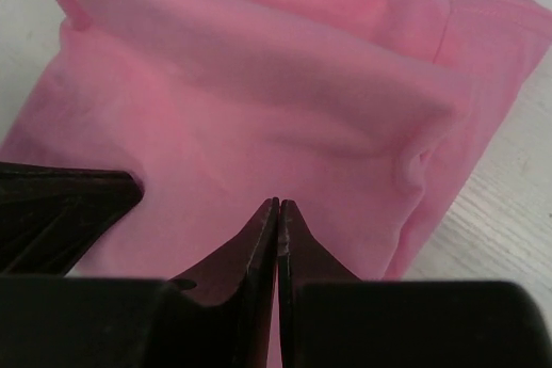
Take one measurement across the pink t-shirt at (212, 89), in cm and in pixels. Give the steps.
Actual size ≈ 25.6 cm
Endpoints: (34, 88), (517, 91)
Size in the image = √((517 − 34)² + (91 − 88)²) = 483 px
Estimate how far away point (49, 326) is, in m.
0.032
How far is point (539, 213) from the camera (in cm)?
20.4
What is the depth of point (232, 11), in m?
0.184
